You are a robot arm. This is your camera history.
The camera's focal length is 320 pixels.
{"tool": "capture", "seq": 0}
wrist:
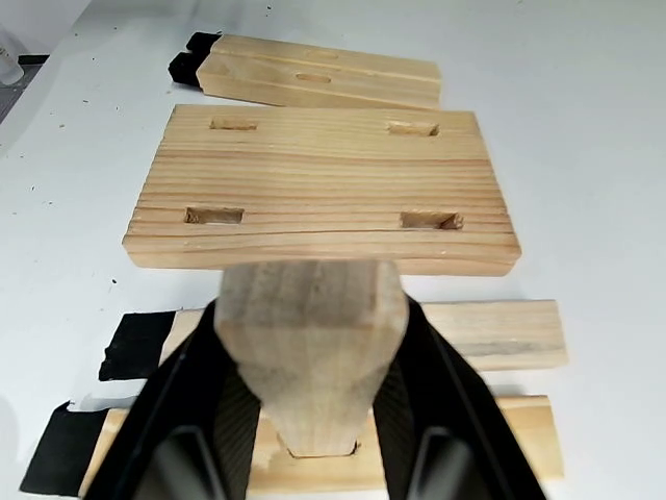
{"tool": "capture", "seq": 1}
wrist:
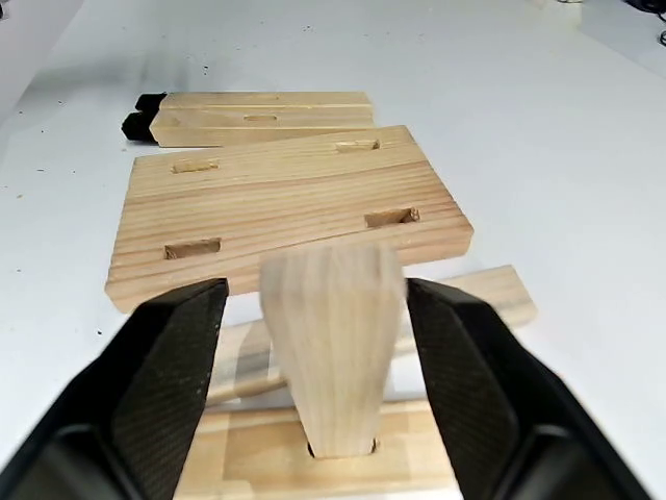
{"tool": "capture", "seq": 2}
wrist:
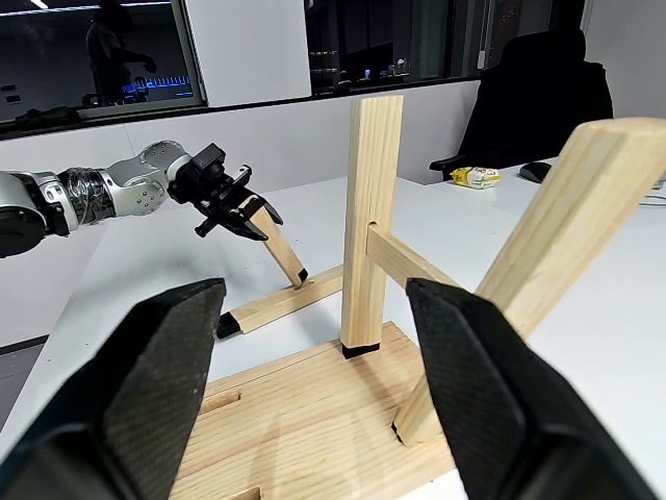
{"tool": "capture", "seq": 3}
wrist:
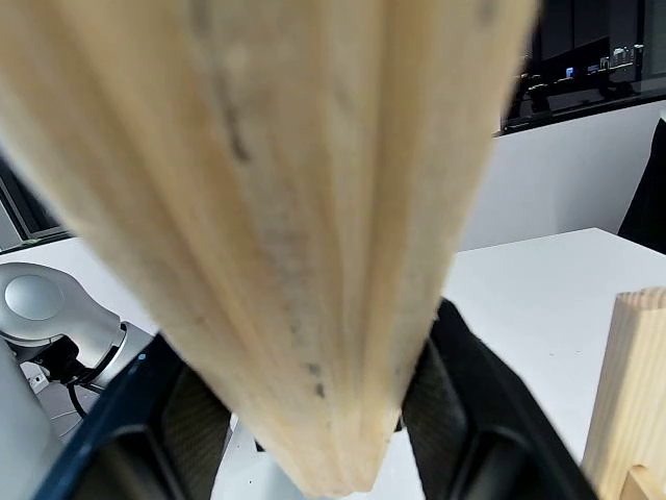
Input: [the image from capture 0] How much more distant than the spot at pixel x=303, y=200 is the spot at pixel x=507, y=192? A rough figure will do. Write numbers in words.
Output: Three centimetres.
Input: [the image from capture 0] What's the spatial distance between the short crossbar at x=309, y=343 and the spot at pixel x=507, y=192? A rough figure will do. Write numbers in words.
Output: Twenty-three centimetres.
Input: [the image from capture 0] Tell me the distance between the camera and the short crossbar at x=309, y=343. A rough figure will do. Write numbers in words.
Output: Six centimetres.
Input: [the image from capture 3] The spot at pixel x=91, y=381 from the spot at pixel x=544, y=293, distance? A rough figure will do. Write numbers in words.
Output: Sixty-nine centimetres.
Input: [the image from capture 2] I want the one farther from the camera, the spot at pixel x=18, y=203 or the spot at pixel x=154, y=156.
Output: The spot at pixel x=154, y=156.
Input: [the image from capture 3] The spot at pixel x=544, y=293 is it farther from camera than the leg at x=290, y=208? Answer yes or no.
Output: Yes.
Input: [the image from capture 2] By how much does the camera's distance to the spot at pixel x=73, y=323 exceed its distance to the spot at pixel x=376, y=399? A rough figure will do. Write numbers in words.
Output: Seventeen centimetres.
